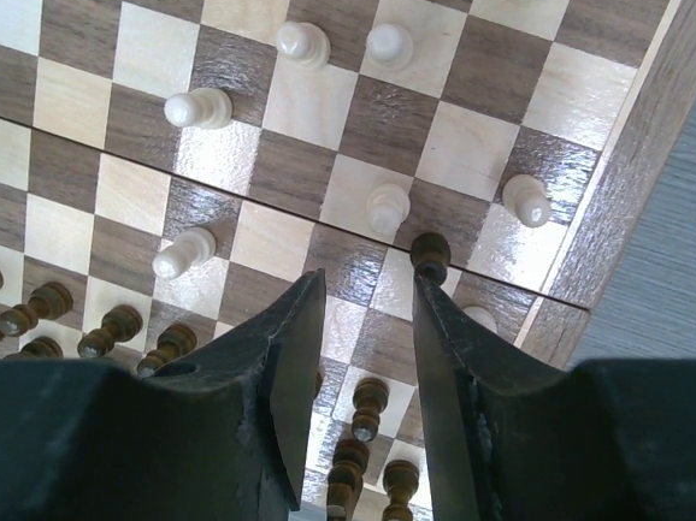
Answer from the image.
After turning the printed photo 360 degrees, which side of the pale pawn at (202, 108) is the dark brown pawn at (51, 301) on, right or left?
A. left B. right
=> A. left
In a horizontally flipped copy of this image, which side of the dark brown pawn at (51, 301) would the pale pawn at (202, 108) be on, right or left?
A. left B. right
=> A. left
